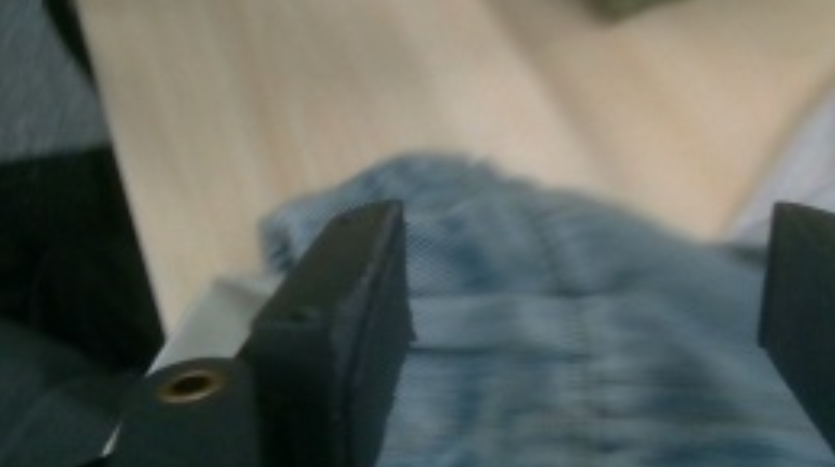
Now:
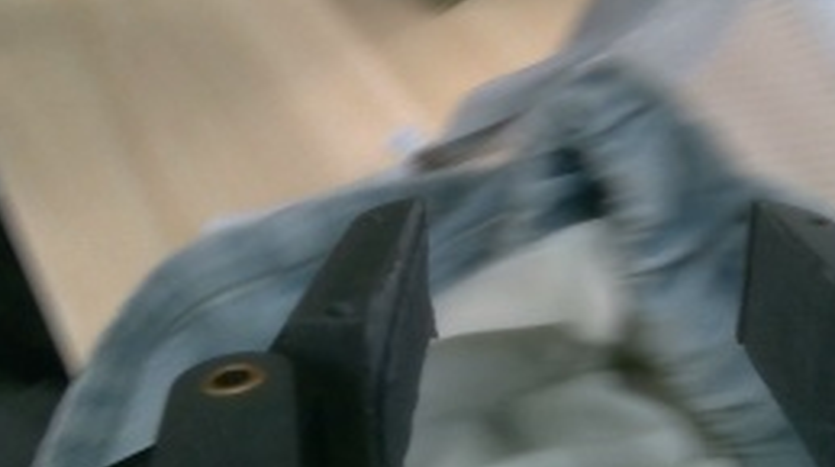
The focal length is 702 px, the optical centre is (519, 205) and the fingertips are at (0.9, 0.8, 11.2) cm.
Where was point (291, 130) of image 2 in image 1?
[426, 121]
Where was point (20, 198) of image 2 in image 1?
[132, 154]
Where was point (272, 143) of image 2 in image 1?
[403, 132]
